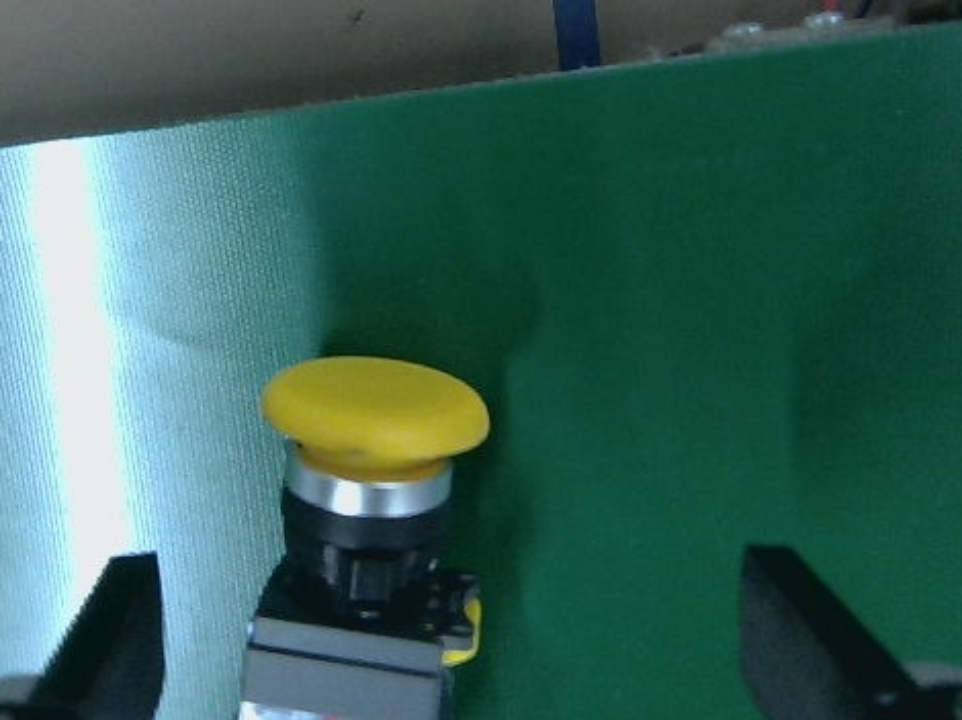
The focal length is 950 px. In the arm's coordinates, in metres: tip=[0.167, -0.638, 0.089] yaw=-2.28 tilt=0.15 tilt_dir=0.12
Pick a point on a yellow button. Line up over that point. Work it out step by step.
Yellow button: at (363, 418)
Going straight down, the gripper lands at: (447, 545)
Gap right in the picture ≈ -0.014 m
Gap up in the picture ≈ 0.025 m
Picture right, in the arm's axes = (cos(yaw), sin(yaw)) = (cos(-2.28), sin(-2.28)) = (-0.651, -0.759)
Picture up, in the arm's axes = (-sin(yaw), cos(yaw)) = (0.759, -0.651)
Move = gap right · picture right + gap up · picture up = -0.014 · (-0.651, -0.759) + 0.025 · (0.759, -0.651) = (0.028, -0.006) m
New position = tip + move = (0.167, -0.638) + (0.028, -0.006) = (0.195, -0.644) m
Distance to move = √(0.028² + (-0.006)²) = 0.029 m
Lined up already (within 0.02 m)? 0.029 ≥ 0.02, so no
